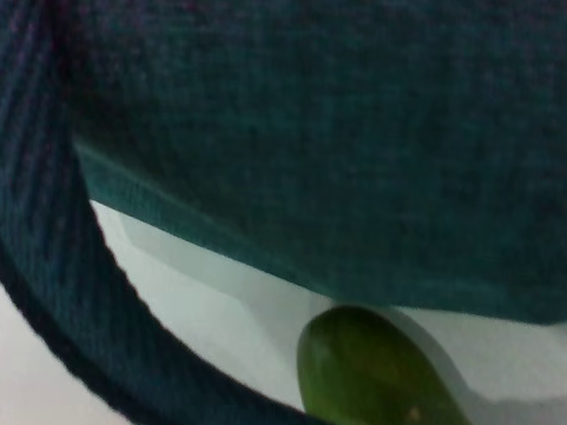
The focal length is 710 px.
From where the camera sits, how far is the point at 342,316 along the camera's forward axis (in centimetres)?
23.5

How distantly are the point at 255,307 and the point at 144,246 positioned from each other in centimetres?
4.7

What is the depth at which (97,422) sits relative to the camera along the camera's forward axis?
24.2cm

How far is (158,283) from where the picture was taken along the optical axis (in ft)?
0.851

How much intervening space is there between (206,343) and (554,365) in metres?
0.120

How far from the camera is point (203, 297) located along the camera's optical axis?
0.256 metres

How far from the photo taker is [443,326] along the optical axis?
9.66 inches

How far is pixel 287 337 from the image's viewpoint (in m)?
0.250

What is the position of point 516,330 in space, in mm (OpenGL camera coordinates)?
(81, -41, -244)

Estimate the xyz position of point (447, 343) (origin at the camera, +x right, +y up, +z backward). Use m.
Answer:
(0.057, -0.045, -0.244)

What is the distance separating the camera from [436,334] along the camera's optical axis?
0.245m

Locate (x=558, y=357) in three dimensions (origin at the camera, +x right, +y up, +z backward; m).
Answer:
(0.094, -0.050, -0.240)

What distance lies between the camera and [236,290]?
0.256m

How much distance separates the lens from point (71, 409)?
24.4 centimetres
